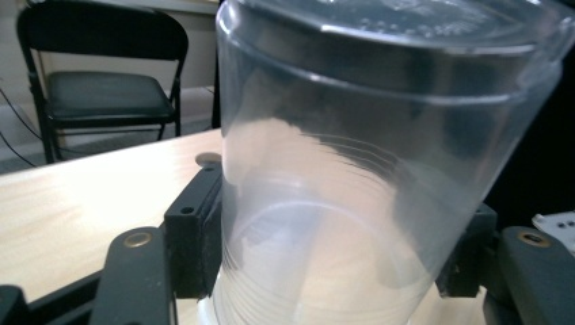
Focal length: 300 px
> Which is the far one, the spot at (446, 302) or the spot at (290, 293)?
spot at (446, 302)
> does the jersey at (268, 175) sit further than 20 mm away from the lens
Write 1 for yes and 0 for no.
Not found
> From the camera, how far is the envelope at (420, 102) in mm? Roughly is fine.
Envelope not found
> What's the distance from my viewpoint to the spot at (430, 304) in mm? Roughly is fine.
348
> Where in the image do you see the cup, and how far from the camera (in mm)?
(351, 168), 55 mm
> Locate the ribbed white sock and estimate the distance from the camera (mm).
Can't see any ribbed white sock
